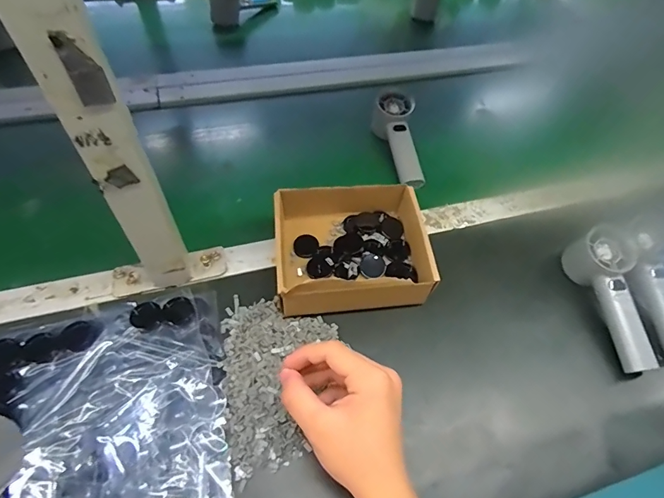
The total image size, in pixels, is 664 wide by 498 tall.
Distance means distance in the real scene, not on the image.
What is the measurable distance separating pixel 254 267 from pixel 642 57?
136.2 centimetres

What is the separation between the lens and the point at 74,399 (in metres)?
0.383

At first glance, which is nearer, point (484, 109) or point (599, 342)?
point (599, 342)

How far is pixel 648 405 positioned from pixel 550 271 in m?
0.165

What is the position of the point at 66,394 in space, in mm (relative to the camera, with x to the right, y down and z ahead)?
(-243, 133, 385)

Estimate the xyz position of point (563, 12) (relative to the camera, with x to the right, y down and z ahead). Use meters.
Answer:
(0.667, -0.680, 1.145)

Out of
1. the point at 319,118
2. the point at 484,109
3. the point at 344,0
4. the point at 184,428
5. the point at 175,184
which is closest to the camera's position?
the point at 184,428

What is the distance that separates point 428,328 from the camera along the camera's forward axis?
0.452 metres

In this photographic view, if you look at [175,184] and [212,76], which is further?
[212,76]

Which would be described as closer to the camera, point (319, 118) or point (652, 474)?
point (319, 118)

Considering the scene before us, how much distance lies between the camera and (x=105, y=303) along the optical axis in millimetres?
448

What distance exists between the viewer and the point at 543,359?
17.20 inches

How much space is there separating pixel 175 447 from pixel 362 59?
2.276ft

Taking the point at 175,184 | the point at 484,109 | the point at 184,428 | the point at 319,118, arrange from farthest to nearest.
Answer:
the point at 484,109
the point at 319,118
the point at 175,184
the point at 184,428

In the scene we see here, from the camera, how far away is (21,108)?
0.630m

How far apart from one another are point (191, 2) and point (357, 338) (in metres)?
0.838

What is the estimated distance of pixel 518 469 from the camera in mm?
375

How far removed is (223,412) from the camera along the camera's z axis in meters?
0.381

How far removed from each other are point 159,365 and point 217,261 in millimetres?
128

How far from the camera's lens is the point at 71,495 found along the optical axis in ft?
1.135

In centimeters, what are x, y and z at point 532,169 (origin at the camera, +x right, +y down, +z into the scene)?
(38.8, -15.5, 77.5)

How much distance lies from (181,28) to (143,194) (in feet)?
2.319

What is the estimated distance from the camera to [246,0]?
831 millimetres
